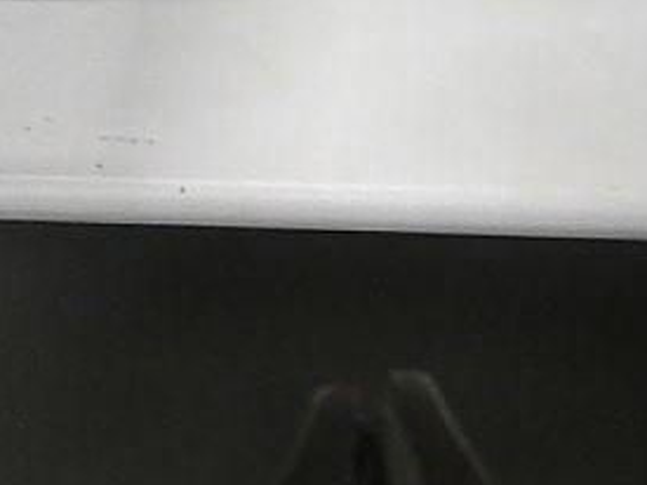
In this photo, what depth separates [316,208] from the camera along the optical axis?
39.8cm

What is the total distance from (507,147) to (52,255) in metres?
0.696

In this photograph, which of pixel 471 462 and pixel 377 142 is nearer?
pixel 471 462

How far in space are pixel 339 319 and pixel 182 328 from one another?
14.6cm

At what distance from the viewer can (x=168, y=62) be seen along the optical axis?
42.6 cm

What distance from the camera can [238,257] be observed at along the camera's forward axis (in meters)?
0.988

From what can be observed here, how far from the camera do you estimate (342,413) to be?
105mm

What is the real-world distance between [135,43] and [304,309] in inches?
23.11

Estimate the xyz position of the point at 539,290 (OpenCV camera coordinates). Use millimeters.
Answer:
(185, 41, 988)

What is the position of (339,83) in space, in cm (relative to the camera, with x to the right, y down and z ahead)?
(0.6, -5.7, 41.6)

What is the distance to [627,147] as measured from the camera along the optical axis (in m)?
0.394

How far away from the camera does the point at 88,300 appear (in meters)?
1.053

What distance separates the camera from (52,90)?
0.425 metres

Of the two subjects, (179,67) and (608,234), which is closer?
(608,234)

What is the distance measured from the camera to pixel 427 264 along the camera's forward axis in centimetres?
97.9

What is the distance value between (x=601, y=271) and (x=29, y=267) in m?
0.502

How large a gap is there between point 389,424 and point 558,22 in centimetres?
34.0

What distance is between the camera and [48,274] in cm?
104.5

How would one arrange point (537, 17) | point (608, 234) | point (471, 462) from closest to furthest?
point (471, 462) → point (608, 234) → point (537, 17)

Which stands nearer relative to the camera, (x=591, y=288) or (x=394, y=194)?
(x=394, y=194)

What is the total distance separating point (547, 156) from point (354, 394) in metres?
0.298

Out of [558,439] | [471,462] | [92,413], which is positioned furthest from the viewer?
[92,413]

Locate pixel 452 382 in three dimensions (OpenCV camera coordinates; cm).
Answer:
(10.8, 11.6, 97.5)
